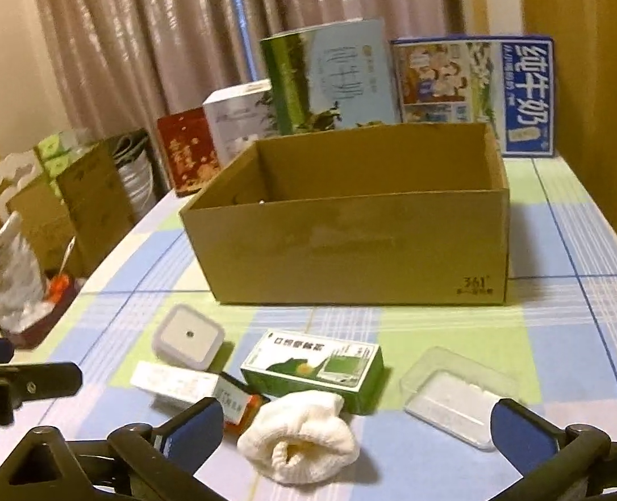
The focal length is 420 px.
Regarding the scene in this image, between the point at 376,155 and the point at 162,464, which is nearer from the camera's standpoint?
the point at 162,464

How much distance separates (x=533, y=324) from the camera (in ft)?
1.201

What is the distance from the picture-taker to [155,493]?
0.064 metres

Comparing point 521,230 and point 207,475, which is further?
point 521,230

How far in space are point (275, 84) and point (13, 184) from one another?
129.7cm

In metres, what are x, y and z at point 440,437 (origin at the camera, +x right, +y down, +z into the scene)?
(0.099, 0.142, 0.292)

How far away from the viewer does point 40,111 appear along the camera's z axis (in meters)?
1.791

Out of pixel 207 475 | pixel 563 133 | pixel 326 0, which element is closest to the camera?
pixel 207 475

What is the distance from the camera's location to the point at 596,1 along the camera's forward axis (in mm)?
569

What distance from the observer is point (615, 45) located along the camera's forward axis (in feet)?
1.975

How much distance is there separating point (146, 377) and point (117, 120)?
1839mm

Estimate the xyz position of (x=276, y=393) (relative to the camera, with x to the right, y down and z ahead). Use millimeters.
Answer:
(-30, 126, 363)

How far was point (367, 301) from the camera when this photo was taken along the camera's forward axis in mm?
443

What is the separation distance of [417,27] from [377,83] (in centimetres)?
97.7

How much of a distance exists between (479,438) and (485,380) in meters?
0.061

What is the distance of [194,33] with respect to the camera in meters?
1.553

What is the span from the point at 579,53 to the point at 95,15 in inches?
74.20

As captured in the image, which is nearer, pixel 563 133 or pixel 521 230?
pixel 521 230

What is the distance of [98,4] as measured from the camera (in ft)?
4.980

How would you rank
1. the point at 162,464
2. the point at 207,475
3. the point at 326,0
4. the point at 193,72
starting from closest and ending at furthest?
the point at 162,464
the point at 207,475
the point at 326,0
the point at 193,72

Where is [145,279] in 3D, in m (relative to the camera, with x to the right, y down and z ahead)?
(-0.246, 0.039, 0.609)

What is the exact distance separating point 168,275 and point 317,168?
0.265 meters

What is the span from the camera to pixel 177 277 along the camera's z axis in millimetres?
592
